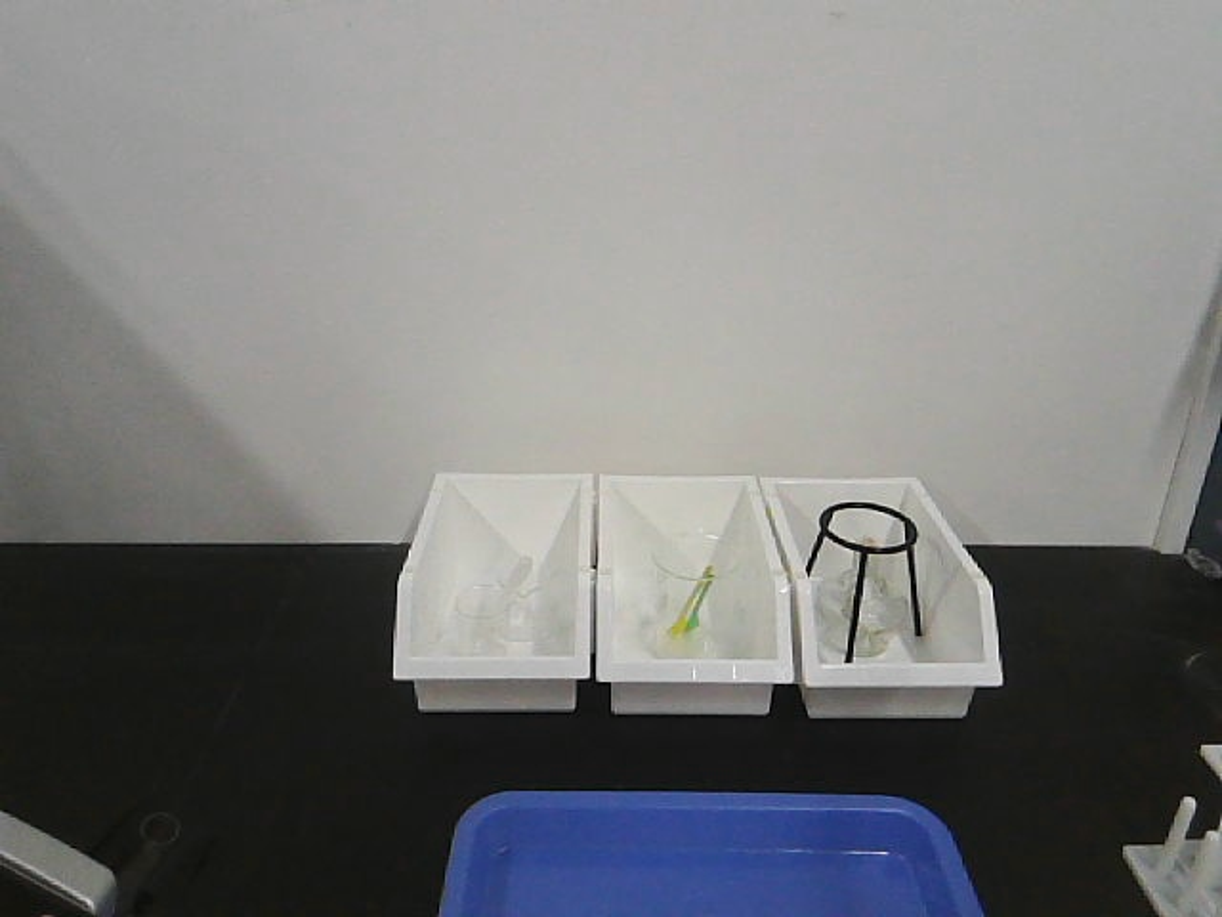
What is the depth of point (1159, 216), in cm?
87.4
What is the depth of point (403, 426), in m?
0.961
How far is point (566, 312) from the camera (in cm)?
91.5
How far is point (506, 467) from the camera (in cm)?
97.8
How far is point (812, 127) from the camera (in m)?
0.844
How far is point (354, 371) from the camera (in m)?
0.936
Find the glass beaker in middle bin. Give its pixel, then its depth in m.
(690, 614), 0.837 m
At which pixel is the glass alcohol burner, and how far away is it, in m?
(837, 564), 0.939 m
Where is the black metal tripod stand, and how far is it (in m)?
(825, 514), 0.909 m
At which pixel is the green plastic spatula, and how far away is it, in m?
(694, 623), 0.843 m
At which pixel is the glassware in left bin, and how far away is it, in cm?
(514, 621), 87.6 cm
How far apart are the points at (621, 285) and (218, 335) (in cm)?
40.1
